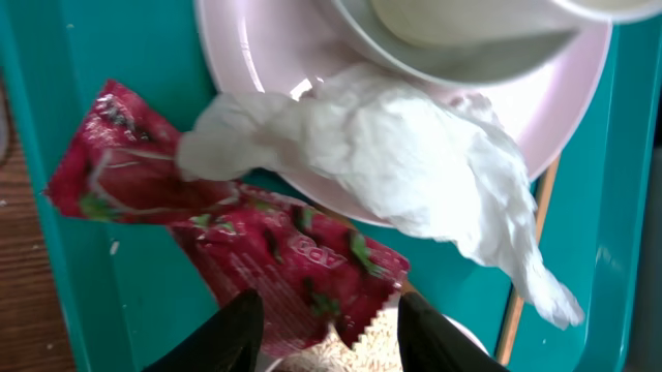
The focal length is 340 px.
<question>the camera and pixel (473, 130) less than 5.4cm apart?</question>
<answer>No.</answer>
<question>the camera and pixel (578, 241) less than 10cm apart?</question>
<answer>No.</answer>
<question>the camera and pixel (610, 74) less than 8cm apart?</question>
<answer>No.</answer>
<question>the camera and pixel (21, 153) less than 20cm apart?</question>
<answer>Yes.</answer>
<question>the camera and pixel (282, 264) less than 5cm apart?</question>
<answer>No.</answer>
<question>the camera and pixel (81, 165) less than 30cm apart?</question>
<answer>Yes.</answer>
<question>I need the actual distance from pixel (30, 191) to pixel (578, 241), not the on-screen one. Report lengths in centimetres. No need to be exact. Leave out the unit.</question>
<answer>29</answer>
